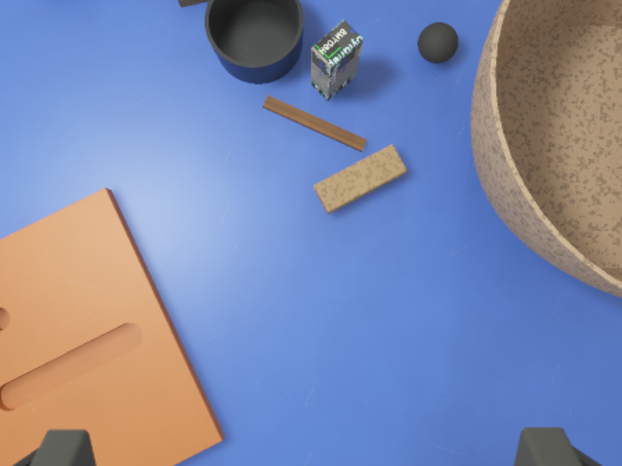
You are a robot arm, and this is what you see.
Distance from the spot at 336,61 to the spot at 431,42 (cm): 7.5 centimeters
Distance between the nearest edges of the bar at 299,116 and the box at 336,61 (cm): 1.3 centimeters
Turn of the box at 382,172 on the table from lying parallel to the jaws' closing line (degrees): 27°
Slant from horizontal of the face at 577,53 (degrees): 0°
